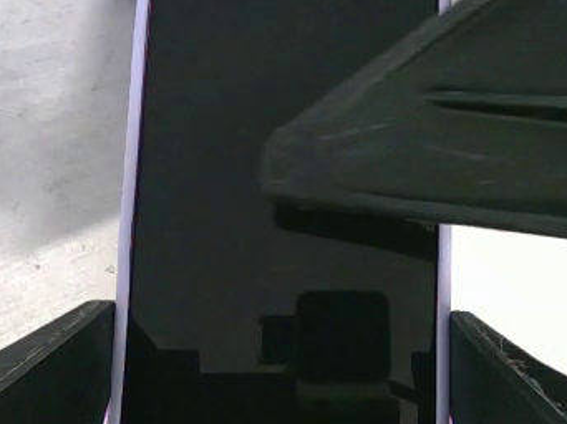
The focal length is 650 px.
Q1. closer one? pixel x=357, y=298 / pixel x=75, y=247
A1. Pixel x=357, y=298

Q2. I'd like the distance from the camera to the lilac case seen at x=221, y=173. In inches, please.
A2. 5.7 inches

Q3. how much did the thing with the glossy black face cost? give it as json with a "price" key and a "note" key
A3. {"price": null, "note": "can't tell the price from the photo"}

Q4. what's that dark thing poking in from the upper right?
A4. a black gripper-like part

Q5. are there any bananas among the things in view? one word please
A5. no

